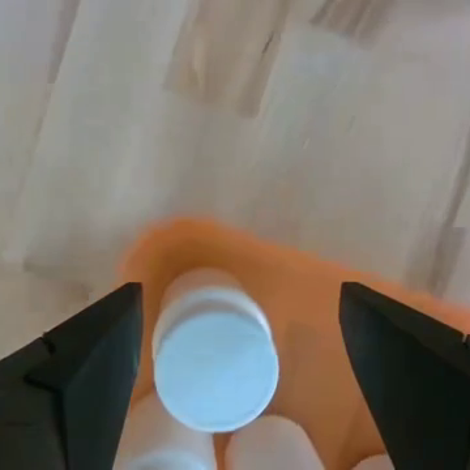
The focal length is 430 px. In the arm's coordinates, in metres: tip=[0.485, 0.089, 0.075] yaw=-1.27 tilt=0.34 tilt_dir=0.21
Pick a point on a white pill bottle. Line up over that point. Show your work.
White pill bottle: at (214, 366)
Going straight down, the gripper lands at: (246, 299)
Offset right in the picture ≈ -0.009 m
Offset up in the picture ≈ -0.018 m
Picture right, in the arm's axes = (cos(yaw), sin(yaw)) = (cos(-1.27), sin(-1.27)) = (0.296, -0.955)
Picture up, in the arm's axes = (-sin(yaw), cos(yaw)) = (0.955, 0.296)
Move = offset right × picture right + offset up × picture up = -0.009 × (0.296, -0.955) + (-0.018) × (0.955, 0.296) = (-0.020, 0.003) m
Target = tip + move = (0.485, 0.089) + (-0.020, 0.003) = (0.465, 0.092) m
Length of the move = √((-0.020)² + 0.003²) = 0.02022 m
Lined up already (within 0.02 m)? 0.02022 ≥ 0.02, so no
